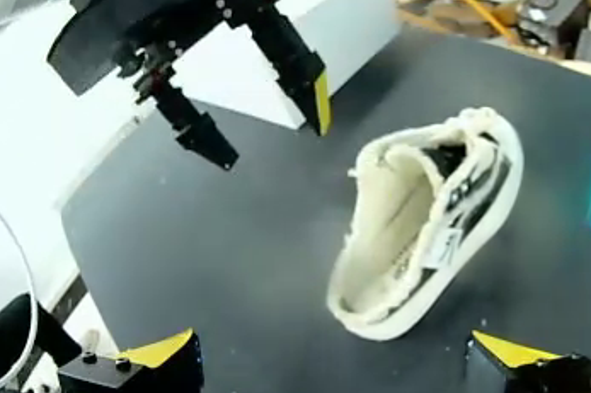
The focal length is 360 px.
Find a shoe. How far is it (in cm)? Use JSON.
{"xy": [438, 187], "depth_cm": 25.1}
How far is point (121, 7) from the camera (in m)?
0.124
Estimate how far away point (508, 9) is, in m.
1.745
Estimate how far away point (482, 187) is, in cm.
29.0
